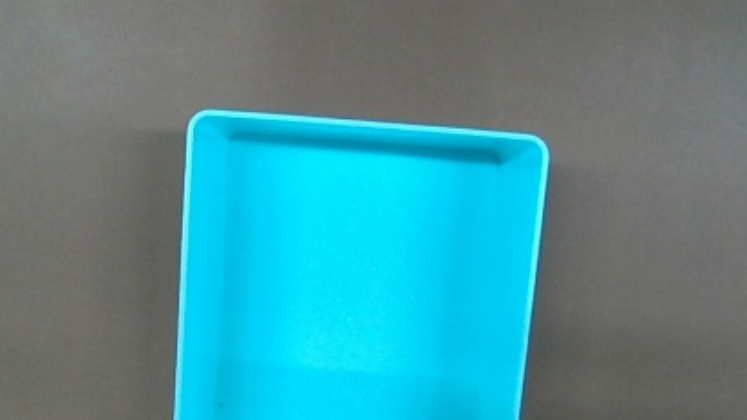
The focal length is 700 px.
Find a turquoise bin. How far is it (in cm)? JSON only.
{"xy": [359, 254], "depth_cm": 57.8}
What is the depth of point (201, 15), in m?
0.560
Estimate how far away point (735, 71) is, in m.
0.555
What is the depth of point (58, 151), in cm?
57.6
